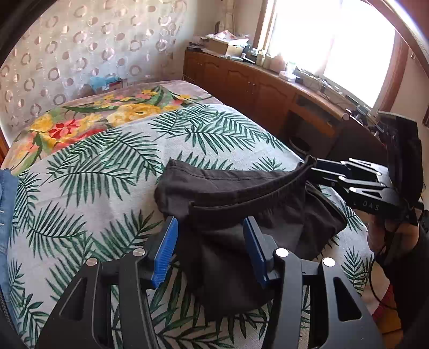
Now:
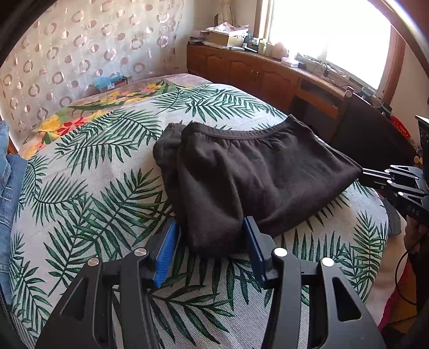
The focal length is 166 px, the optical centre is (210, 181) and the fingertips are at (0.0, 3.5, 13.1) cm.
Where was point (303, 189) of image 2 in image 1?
[296, 239]
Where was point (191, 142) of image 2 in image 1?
[194, 189]
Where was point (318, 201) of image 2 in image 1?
[308, 252]
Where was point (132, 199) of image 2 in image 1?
[136, 245]
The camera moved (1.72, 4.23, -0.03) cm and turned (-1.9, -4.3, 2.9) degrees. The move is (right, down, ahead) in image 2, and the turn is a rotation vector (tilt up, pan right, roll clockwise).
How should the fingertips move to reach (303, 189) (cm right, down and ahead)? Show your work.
In image 1: (296, 239)
Lens distortion: too large to triangulate
Depth by eye ≈ 14.1 cm
Right of the camera ≈ 8.8 cm
Down from the camera ≈ 0.8 cm
From the fingertips = (right, down, depth) - fingertips = (8.8, 0.8, 14.1) - (0.0, 3.5, 13.1) = (8.8, -2.7, 1.0) cm
If I closed now, would that point be between the fingertips? no
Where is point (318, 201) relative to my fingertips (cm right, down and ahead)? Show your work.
In image 1: (308, 252)
Lens distortion: too large to triangulate
Depth by eye ≈ 13.6 cm
Right of the camera ≈ 10.5 cm
Down from the camera ≈ 2.0 cm
From the fingertips = (right, down, depth) - fingertips = (10.5, 2.0, 13.6) - (0.0, 3.5, 13.1) = (10.5, -1.5, 0.5) cm
If I closed now, would that point be between the fingertips? no
